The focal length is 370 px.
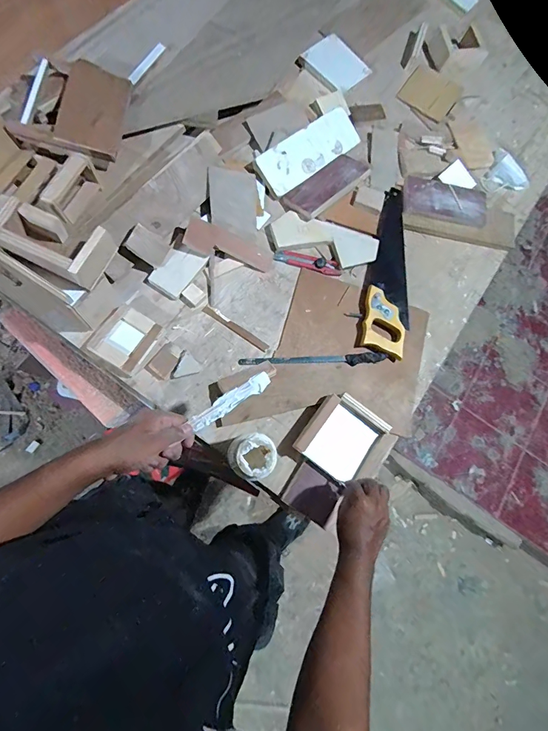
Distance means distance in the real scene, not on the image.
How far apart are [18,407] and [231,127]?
1.140 meters

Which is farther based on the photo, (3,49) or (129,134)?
(3,49)

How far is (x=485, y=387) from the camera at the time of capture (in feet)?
4.739

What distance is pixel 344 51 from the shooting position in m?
0.941

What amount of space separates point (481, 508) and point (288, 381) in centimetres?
108.6

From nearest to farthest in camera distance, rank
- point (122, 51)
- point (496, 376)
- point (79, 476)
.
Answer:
point (79, 476)
point (122, 51)
point (496, 376)

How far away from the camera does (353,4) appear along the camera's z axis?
100.2 cm

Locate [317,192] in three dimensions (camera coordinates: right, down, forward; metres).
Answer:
(0.098, -0.387, 0.819)

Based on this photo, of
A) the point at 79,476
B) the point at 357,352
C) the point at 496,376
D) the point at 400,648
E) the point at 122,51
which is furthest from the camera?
the point at 496,376

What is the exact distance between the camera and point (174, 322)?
2.429 feet

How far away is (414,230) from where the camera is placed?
87.1cm

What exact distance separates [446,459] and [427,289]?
2.637 feet

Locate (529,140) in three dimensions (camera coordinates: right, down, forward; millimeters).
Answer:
(704, -620, 1008)

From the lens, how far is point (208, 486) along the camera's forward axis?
4.270ft

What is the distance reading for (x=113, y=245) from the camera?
60.4 centimetres

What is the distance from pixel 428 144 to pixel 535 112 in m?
0.393

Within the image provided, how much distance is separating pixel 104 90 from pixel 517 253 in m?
1.647

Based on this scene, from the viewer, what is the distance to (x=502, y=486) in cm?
135.2

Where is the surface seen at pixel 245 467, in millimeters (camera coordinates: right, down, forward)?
(-46, 163, 585)

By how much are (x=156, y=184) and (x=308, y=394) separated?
20.53 inches

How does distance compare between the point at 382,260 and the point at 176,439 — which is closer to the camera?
the point at 176,439

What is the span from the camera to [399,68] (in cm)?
98.6

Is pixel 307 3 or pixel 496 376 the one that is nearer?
pixel 307 3
